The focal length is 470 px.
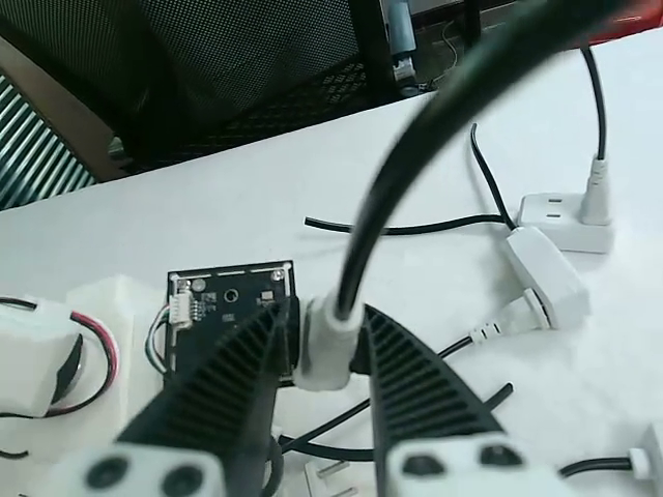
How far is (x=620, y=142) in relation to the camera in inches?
12.46

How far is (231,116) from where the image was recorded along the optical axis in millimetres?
730

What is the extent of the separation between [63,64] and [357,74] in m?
0.415

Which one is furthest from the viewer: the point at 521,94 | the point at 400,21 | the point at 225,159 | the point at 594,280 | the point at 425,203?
the point at 400,21

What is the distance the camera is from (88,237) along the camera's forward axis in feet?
1.336

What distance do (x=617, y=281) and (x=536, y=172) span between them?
9.9 cm

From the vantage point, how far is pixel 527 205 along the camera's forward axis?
272 mm

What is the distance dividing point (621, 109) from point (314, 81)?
1.497ft

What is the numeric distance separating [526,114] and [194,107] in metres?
0.527

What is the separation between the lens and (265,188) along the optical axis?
38.8 centimetres

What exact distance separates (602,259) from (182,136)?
67.3 cm

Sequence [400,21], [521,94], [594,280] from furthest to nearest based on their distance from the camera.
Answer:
[400,21] → [521,94] → [594,280]

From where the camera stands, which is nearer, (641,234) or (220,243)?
(641,234)

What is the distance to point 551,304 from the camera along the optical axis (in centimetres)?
23.7

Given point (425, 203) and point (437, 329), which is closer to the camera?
point (437, 329)

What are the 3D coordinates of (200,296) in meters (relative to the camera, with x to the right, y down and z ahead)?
(-0.044, 0.015, 0.147)

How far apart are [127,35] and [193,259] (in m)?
0.435

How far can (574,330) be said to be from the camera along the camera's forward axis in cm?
24.0

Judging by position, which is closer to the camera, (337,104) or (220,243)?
(220,243)

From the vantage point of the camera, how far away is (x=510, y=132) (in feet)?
1.161

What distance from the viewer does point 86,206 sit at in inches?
17.40

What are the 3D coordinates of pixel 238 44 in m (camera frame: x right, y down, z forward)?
(-0.138, -0.280, 0.640)

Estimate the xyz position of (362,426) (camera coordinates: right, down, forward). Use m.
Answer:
(0.011, 0.089, 0.236)
